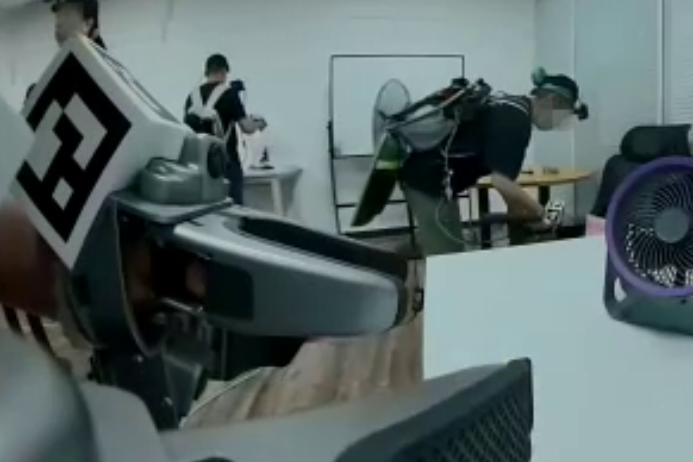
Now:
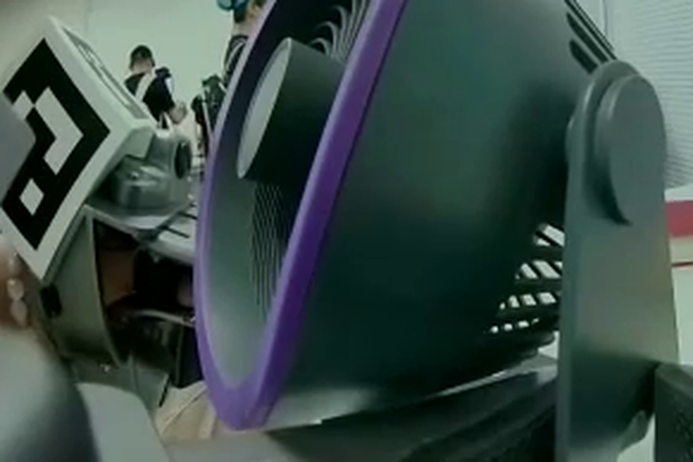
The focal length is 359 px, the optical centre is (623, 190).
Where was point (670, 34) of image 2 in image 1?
out of view
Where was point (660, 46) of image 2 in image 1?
out of view
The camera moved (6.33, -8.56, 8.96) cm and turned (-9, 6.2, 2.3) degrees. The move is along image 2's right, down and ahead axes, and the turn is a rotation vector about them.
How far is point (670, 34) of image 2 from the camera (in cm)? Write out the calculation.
Match in image 1: out of view, so can't triangulate
Depth ≈ 117.8 cm
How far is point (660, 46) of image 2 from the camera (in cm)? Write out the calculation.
Match in image 1: out of view, so can't triangulate
Depth ≈ 122.9 cm
